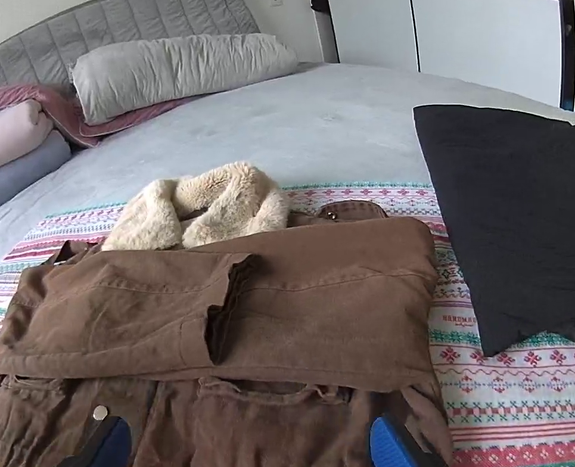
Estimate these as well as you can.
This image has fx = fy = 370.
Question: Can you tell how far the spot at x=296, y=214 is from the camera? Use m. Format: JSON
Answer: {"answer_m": 0.474}

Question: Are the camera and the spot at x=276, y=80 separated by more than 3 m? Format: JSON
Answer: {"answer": false}

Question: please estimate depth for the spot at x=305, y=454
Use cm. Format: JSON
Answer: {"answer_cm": 20.0}

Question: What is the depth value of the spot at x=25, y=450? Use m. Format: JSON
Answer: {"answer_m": 0.228}

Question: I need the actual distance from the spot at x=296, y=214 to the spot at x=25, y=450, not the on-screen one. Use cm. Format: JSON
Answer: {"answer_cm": 40.9}

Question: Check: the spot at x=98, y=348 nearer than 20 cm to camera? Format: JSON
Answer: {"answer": false}

